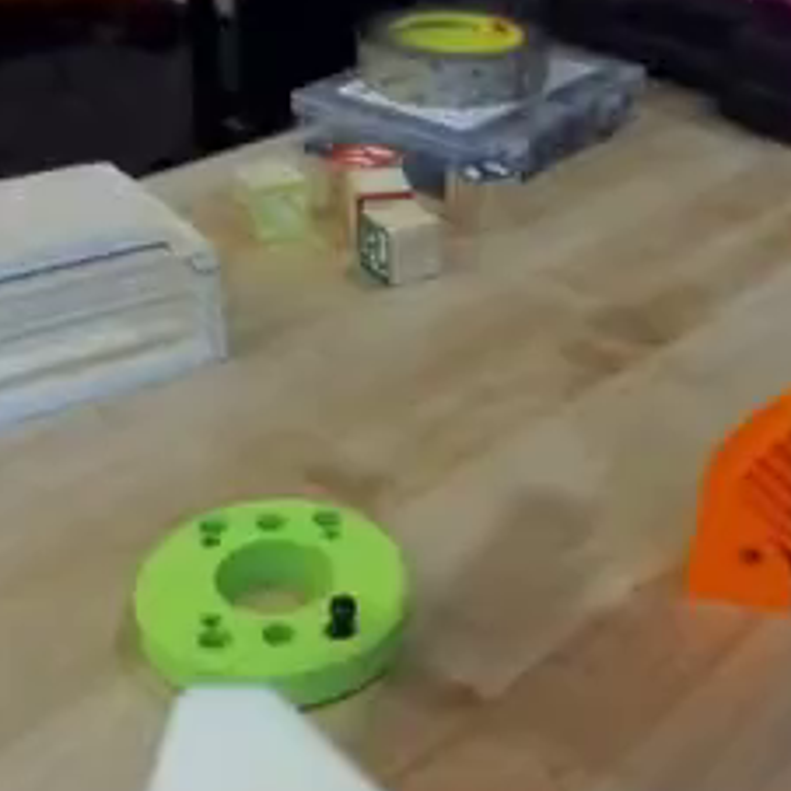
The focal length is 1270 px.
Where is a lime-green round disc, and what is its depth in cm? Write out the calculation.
Location: (253, 572)
Edges: (134, 603), (407, 603)
Apparent span = 407 - 134 = 273 px
True span ≈ 8.5 cm
Distance from the camera = focal length * true span / apparent span = 1270 * 8.5 / 273 = 39.5 cm
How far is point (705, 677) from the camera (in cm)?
41.5
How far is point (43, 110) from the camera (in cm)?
306.8
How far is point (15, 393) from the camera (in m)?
0.506
